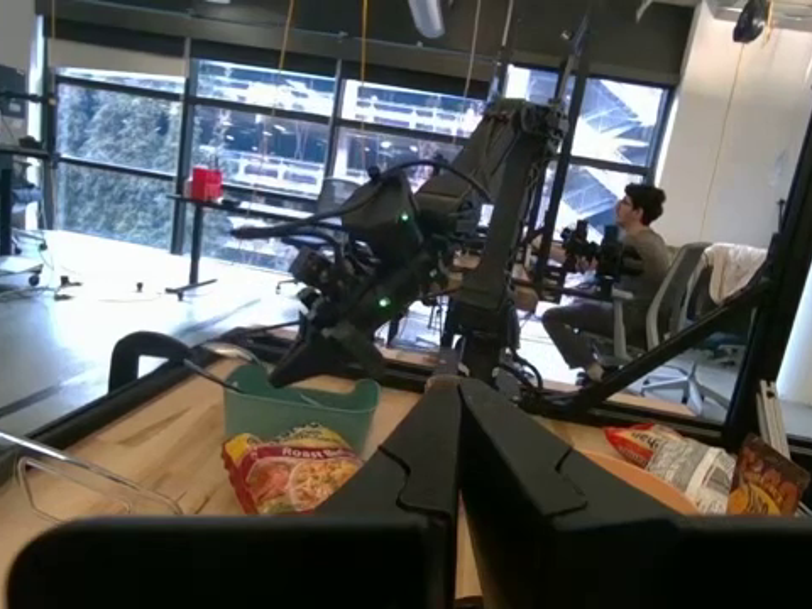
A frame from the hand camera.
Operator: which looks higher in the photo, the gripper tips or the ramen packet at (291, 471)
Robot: the gripper tips
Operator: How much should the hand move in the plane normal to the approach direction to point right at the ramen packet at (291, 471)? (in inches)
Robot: 4 in to the left; 8 in down
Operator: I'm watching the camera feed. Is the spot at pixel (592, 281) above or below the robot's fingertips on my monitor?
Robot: above
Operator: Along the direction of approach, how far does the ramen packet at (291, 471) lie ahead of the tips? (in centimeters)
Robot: roughly 26 cm
